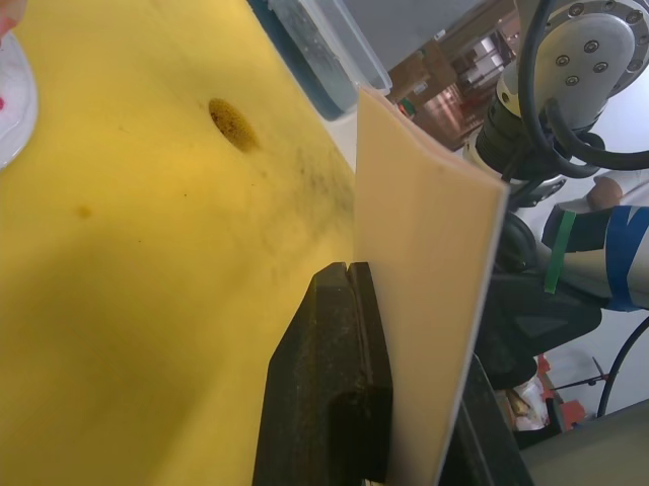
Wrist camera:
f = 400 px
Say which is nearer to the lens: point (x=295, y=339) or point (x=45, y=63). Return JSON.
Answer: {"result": "point (x=295, y=339)"}
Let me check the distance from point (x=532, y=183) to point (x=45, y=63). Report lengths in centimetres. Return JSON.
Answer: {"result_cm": 27.5}
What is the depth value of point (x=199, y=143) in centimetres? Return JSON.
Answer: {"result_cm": 21.7}
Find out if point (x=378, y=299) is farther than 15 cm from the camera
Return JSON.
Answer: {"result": false}
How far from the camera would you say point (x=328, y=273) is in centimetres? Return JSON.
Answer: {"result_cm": 8.1}
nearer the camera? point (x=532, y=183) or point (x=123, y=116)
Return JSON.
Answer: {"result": "point (x=123, y=116)"}
